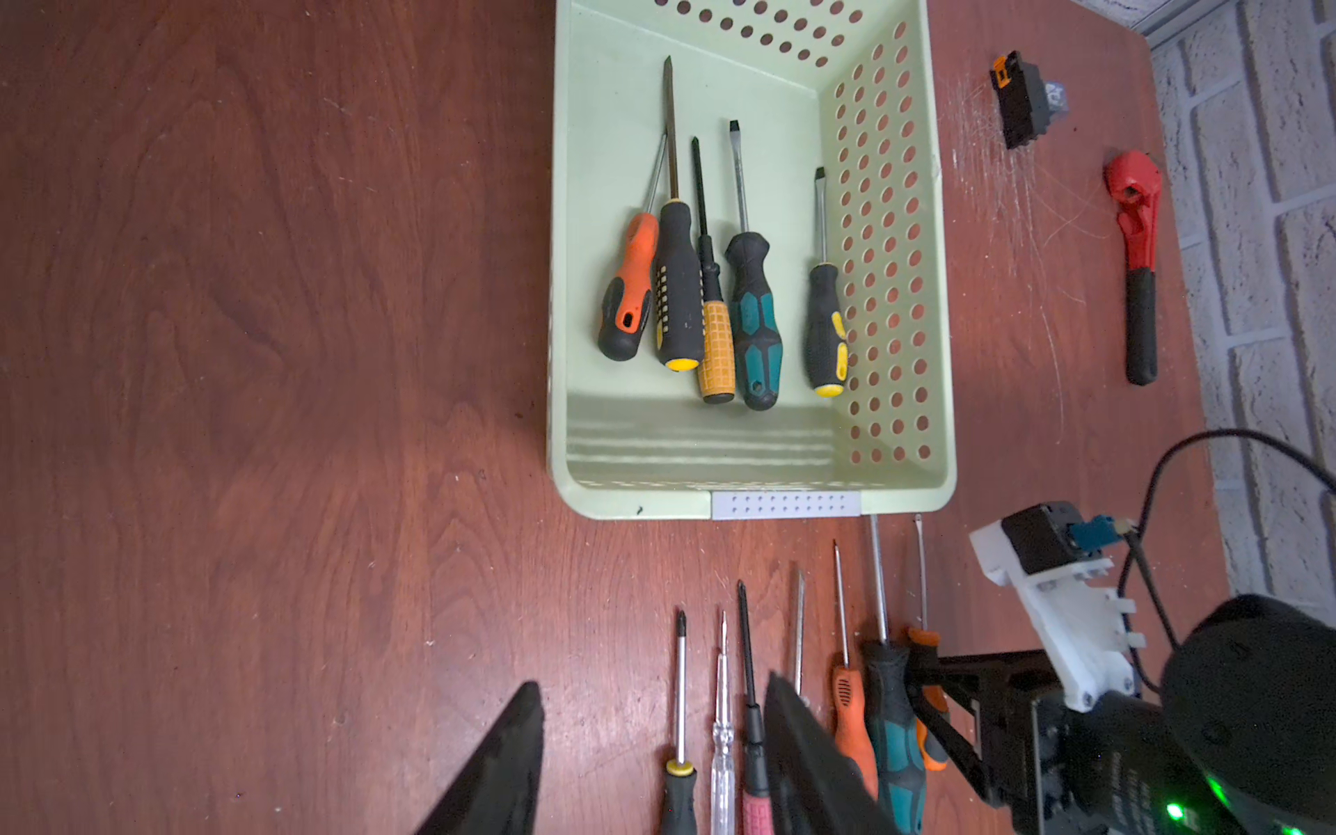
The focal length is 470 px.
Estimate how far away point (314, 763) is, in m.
0.21
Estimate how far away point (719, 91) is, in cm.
31.7
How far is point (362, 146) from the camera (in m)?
0.24
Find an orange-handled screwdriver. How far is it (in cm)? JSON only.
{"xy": [851, 732], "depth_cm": 28.6}
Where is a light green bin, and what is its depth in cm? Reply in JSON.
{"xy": [814, 71], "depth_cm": 33.5}
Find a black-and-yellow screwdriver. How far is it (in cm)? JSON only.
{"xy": [679, 303], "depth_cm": 26.6}
